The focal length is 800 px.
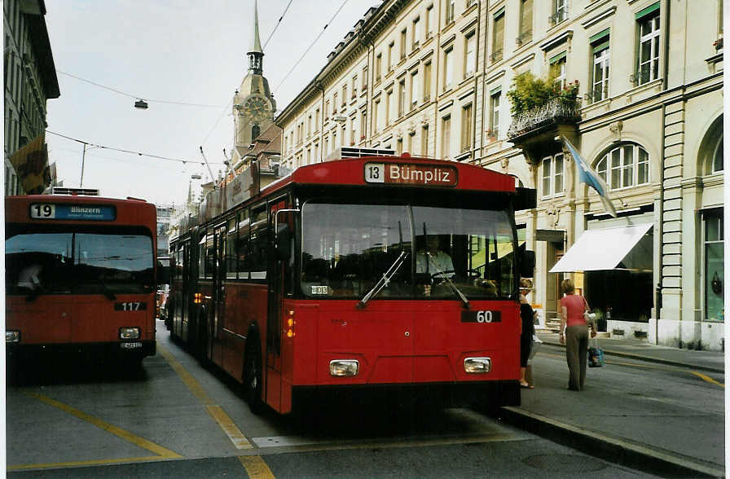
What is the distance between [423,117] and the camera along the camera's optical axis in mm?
40219

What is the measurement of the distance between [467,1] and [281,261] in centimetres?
3058

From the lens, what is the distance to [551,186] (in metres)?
29.2

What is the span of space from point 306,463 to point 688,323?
17.3 meters

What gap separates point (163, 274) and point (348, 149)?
17.6 ft

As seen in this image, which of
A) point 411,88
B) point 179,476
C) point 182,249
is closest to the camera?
point 179,476

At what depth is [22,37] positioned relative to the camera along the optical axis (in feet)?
68.7

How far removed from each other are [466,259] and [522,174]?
23.9m

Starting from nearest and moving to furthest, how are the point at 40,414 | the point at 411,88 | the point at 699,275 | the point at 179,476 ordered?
the point at 179,476, the point at 40,414, the point at 699,275, the point at 411,88

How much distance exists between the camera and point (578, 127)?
2727 centimetres

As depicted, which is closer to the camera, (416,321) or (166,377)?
(416,321)

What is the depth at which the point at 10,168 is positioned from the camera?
16.9m

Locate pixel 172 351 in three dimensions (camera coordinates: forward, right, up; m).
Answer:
(17.16, -4.13, -2.40)

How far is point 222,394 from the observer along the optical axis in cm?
1067

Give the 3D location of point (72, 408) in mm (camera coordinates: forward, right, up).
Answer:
(9328, -3401, -1968)

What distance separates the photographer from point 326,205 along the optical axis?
7.35 meters

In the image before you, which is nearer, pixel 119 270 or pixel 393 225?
pixel 393 225

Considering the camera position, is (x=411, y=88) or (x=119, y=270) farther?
(x=411, y=88)

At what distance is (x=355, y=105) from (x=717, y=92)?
3077cm

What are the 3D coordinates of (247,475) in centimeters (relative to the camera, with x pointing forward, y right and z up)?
(620, -91, -182)

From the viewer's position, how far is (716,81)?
21.0 m

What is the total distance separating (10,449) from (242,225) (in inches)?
163

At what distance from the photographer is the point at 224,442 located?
7.43m
